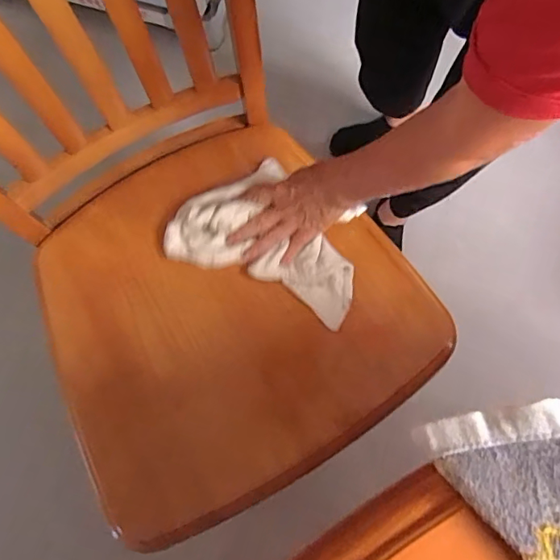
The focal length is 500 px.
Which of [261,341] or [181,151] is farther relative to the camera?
[181,151]

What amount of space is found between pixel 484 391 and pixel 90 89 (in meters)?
0.964

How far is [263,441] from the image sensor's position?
549 mm

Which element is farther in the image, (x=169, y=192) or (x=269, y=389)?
(x=169, y=192)

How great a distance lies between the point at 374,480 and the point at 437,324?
625mm

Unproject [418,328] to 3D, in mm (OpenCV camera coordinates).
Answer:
(156, 52, 572)

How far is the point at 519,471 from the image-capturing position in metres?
0.231

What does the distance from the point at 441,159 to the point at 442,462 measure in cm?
19.5

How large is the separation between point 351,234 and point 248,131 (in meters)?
0.199

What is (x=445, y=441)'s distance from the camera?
0.803 ft

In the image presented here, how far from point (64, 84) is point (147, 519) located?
17.89 inches

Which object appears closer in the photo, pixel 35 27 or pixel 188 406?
pixel 35 27

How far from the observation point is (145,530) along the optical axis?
20.74 inches

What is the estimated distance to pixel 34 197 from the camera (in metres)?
0.571

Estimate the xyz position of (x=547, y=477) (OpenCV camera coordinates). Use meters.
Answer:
(0.116, 0.085, 0.227)

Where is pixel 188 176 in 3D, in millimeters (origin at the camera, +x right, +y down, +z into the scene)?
(-121, -139, 642)

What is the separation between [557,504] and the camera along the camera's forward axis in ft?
0.728

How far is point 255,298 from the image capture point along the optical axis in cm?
59.3

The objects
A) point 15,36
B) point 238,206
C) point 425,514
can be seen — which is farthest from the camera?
point 238,206

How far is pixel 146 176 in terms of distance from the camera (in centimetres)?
64.1

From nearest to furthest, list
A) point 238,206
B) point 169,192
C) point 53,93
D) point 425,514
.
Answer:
point 425,514
point 53,93
point 238,206
point 169,192

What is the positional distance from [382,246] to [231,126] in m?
0.259

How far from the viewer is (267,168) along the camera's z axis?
622mm
